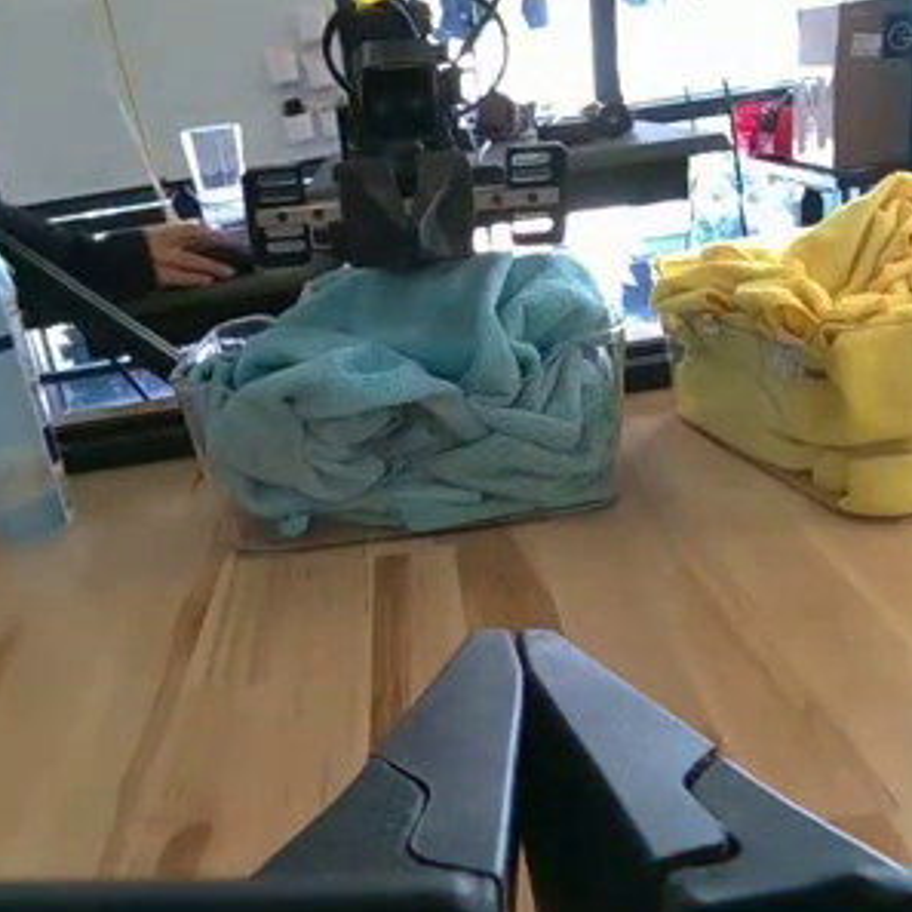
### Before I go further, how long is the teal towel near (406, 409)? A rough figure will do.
0.23 meters

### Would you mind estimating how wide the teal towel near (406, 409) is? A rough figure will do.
0.14 meters

